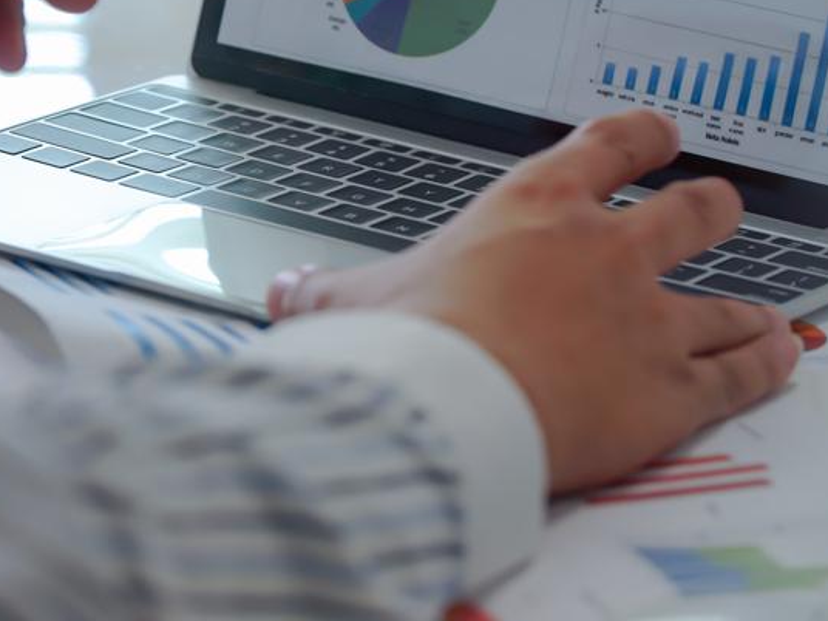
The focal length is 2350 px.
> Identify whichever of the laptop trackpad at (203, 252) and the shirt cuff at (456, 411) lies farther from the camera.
It's the laptop trackpad.
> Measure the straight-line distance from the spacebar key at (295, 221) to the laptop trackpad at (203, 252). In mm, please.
41 millimetres
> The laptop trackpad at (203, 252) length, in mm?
About 108 millimetres, I think.
